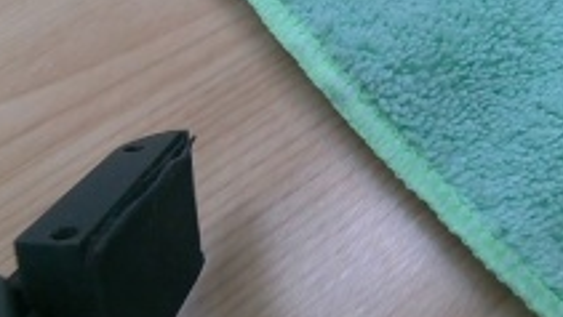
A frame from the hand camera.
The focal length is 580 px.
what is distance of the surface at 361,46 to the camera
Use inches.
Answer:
4.5 in
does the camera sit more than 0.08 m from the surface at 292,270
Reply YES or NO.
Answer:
YES
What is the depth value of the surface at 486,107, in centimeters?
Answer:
10.1 cm
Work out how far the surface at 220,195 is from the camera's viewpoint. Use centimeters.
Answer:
11.9 cm
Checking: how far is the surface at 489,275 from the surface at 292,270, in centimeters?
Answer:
3.7 cm
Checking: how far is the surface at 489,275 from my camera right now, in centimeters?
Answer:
10.0 cm
